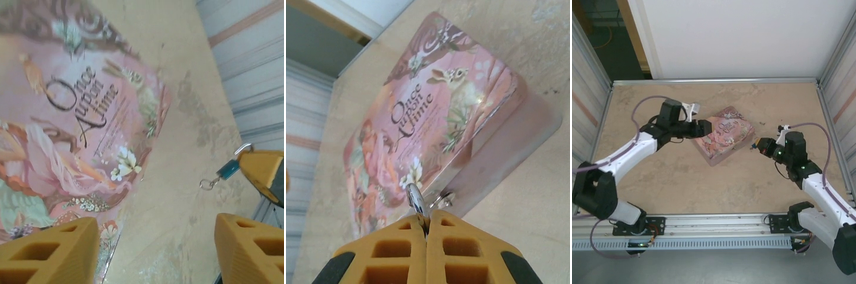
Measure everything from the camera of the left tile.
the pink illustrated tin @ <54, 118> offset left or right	3 in left
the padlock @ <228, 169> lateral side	right
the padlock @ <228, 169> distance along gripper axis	6 in
